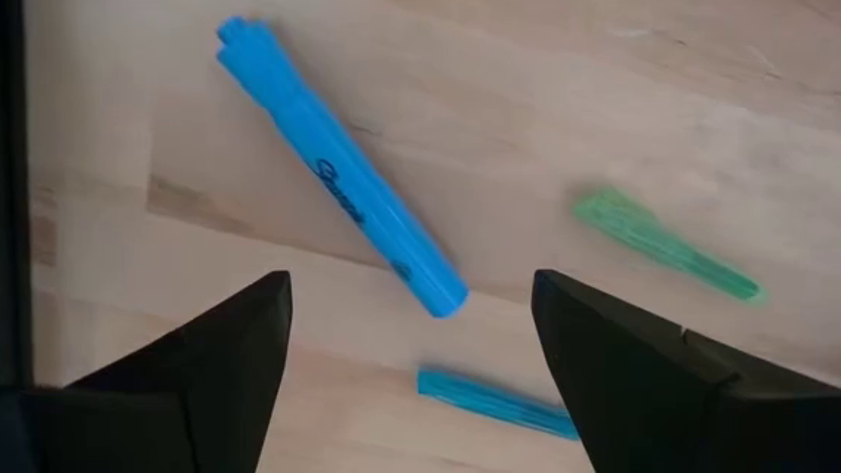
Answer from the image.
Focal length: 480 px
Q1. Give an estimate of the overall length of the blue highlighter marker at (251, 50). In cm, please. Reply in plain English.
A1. Approximately 12.2 centimetres.

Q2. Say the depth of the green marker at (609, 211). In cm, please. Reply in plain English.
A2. 17.5 centimetres, roughly.

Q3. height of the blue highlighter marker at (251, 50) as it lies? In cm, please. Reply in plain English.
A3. It stands 1.7 centimetres high.

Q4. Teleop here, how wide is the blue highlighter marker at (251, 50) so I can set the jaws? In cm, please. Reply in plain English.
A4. My estimate is 1.5 centimetres.

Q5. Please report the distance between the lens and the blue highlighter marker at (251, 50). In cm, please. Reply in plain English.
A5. Its depth is about 13.9 centimetres.

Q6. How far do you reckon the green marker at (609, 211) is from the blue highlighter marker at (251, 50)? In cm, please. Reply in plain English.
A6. Looks like 13.6 centimetres.

